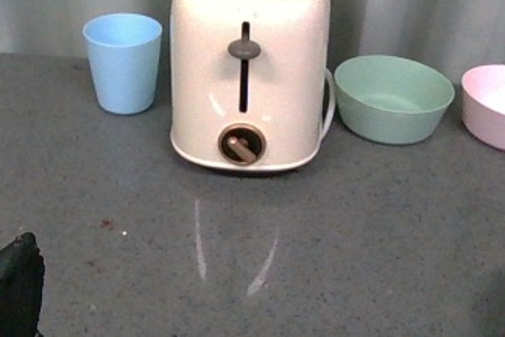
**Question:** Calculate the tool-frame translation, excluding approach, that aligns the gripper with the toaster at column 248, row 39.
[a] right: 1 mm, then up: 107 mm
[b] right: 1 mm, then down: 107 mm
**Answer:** b

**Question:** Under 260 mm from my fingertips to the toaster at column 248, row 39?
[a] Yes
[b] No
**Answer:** b

